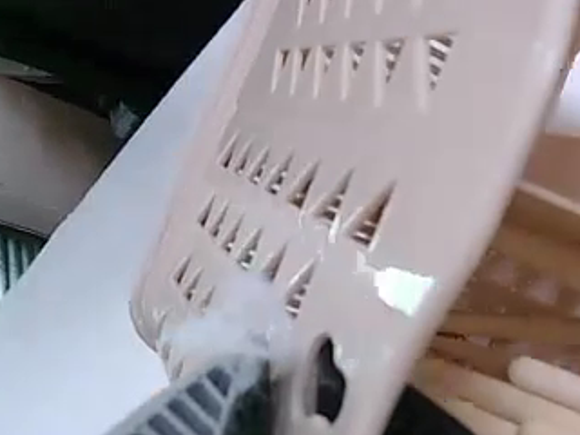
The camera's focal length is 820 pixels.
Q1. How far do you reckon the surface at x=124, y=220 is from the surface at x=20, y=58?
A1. The straight-line distance between the surface at x=124, y=220 and the surface at x=20, y=58 is 31.5 cm.

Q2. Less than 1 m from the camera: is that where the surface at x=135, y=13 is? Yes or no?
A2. yes

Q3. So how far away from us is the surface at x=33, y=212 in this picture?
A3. The surface at x=33, y=212 is at a depth of 112.1 cm.

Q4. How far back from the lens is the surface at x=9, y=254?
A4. The estimated depth of the surface at x=9, y=254 from the camera is 111.4 cm.

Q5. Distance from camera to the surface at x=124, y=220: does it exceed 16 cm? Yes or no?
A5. yes

